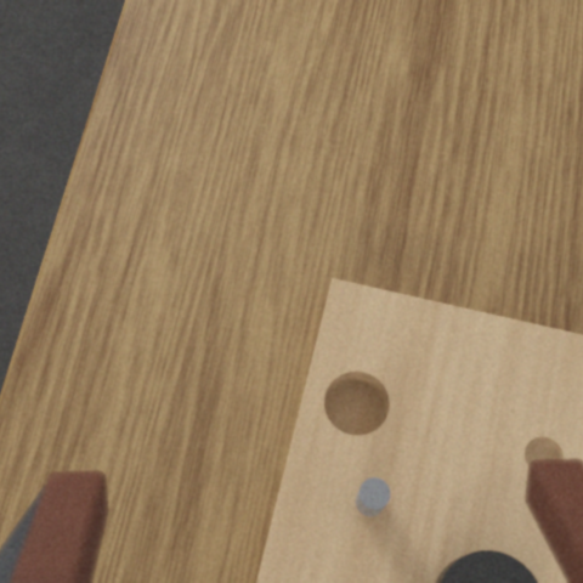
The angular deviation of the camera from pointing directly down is 20°.
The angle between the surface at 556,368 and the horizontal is 0°.
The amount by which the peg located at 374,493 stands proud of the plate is 0.8 inches.
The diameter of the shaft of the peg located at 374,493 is 0.4 inches.
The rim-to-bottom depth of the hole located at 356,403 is 0.5 inches.
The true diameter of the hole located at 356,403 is 0.8 inches.
